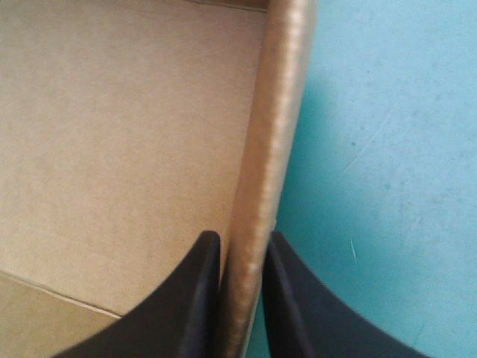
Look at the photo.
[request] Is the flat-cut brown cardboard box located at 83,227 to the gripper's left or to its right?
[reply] Left
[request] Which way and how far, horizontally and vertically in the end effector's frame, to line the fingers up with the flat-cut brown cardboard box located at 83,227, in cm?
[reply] Left by 9.3 centimeters, then down by 4.1 centimeters
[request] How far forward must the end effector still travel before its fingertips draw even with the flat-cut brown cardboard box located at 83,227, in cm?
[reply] 8.8 centimeters
